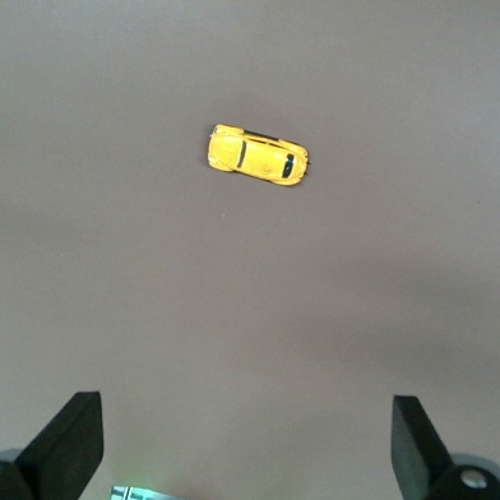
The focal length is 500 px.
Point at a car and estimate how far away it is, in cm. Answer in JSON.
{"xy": [258, 154], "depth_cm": 51.1}
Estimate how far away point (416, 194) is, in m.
0.554
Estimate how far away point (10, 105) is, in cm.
53.1
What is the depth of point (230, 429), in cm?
63.0
